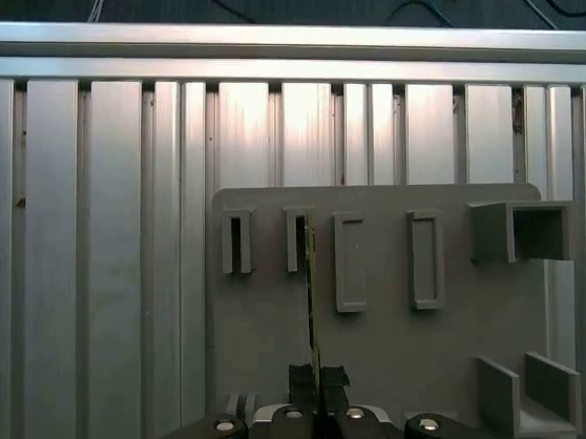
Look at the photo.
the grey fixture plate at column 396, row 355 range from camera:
25.5 centimeters.
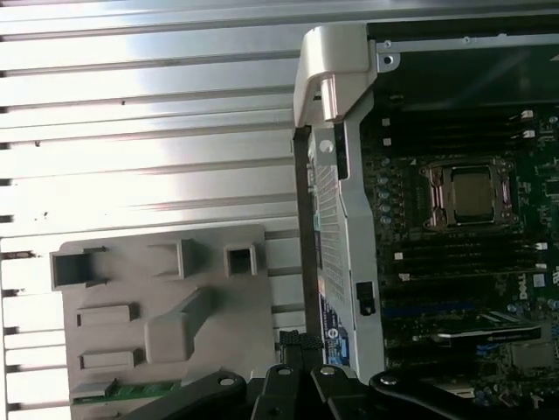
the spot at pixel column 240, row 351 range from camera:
36.3 centimeters.
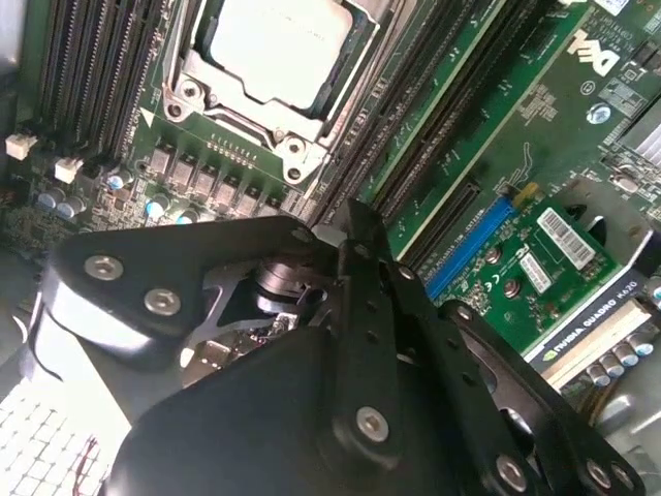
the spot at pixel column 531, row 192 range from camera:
16.6 centimeters.
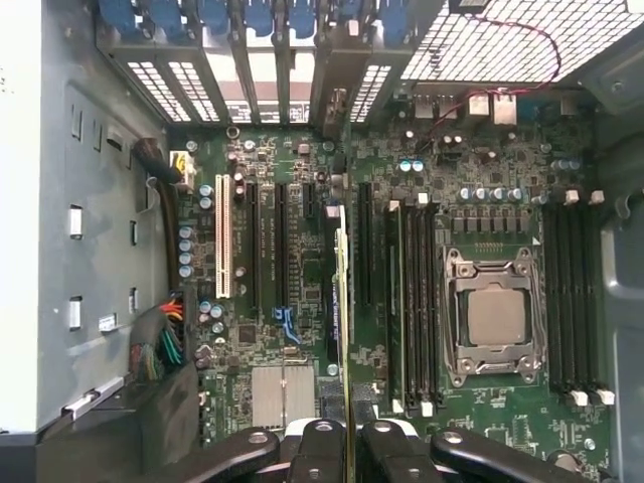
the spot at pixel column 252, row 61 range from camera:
20.3 centimeters.
